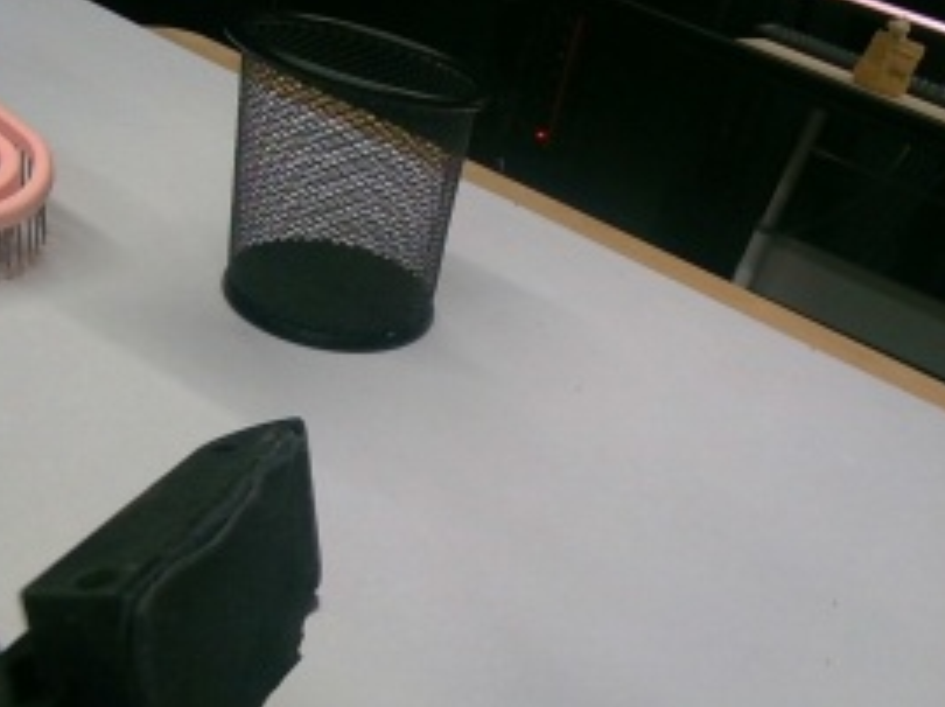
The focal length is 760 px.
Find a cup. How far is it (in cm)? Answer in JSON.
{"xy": [344, 176], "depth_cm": 25.0}
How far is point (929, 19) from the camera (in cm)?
137.7
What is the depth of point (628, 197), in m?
1.818
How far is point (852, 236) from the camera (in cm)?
164.3
